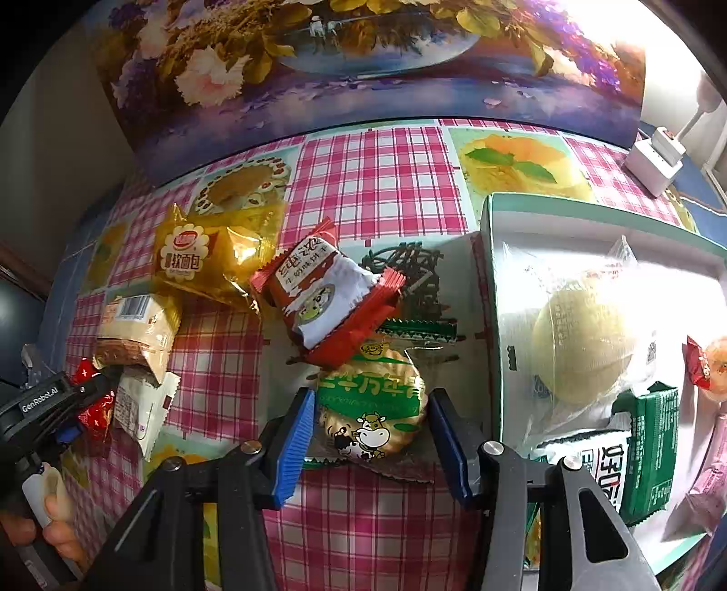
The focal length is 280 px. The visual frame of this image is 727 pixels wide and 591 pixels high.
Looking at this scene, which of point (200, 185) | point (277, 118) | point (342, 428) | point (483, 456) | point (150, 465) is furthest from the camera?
point (200, 185)

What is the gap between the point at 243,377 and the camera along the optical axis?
0.15m

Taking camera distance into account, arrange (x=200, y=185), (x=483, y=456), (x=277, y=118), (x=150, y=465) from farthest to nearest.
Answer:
1. (x=200, y=185)
2. (x=277, y=118)
3. (x=150, y=465)
4. (x=483, y=456)

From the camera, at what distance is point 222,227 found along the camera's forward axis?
135 mm

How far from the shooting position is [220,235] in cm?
13.2

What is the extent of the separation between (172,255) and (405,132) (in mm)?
199

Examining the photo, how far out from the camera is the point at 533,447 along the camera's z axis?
0.314 feet

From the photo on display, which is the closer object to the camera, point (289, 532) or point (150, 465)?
point (289, 532)

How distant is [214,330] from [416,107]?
9.54 inches

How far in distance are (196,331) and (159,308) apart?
3.2 centimetres

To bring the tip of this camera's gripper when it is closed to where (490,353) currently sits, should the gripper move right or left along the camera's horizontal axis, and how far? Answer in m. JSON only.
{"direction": "right", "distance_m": 0.060}

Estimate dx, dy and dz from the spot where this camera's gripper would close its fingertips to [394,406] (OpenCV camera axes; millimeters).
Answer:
(9, -2, -22)

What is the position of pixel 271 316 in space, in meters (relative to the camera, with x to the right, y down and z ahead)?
(-0.058, -0.002, 0.158)

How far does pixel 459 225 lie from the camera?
15.6cm

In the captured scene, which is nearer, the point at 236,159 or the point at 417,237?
the point at 417,237

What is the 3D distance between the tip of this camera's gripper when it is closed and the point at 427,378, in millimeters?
29

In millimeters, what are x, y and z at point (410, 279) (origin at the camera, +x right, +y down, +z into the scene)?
(23, -22, 151)

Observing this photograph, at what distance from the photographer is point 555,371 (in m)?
0.09

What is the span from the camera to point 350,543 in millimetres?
109

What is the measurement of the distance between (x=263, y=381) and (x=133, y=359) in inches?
3.83

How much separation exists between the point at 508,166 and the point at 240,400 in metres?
0.24

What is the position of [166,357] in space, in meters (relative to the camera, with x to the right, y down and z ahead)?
(-0.135, 0.025, 0.149)

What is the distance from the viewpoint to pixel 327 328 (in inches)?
4.59

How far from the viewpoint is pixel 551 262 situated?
0.444 ft

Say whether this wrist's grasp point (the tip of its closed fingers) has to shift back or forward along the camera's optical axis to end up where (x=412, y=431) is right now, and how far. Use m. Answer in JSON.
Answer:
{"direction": "back", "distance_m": 0.025}

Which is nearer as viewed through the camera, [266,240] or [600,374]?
[600,374]

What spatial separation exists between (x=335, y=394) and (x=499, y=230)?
0.12m
